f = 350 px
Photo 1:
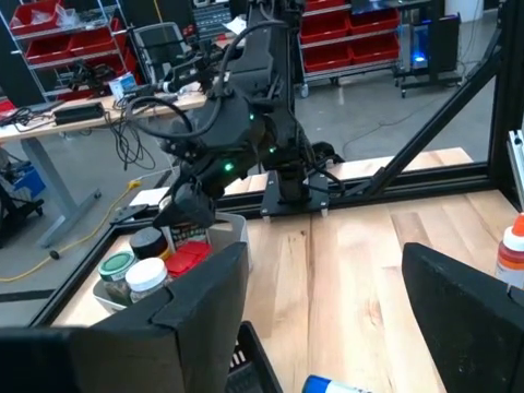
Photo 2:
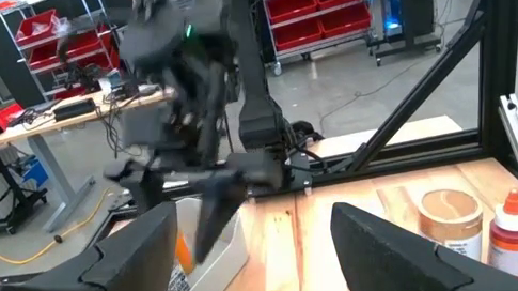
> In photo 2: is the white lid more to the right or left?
right
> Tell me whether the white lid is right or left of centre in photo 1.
left
